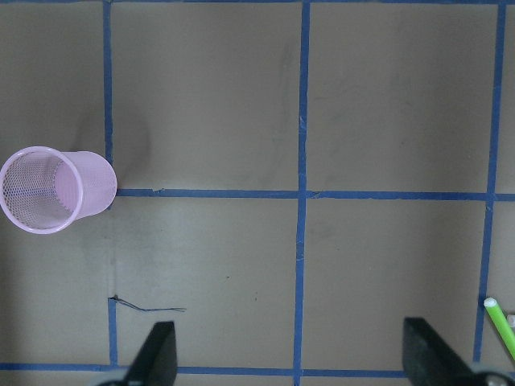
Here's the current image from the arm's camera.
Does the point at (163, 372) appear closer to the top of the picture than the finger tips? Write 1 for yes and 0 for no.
0
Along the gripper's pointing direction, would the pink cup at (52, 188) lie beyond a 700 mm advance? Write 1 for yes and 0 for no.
0
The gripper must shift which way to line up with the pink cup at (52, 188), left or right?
Left
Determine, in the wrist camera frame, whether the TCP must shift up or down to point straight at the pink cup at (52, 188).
Up
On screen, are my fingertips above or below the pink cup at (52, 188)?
Below
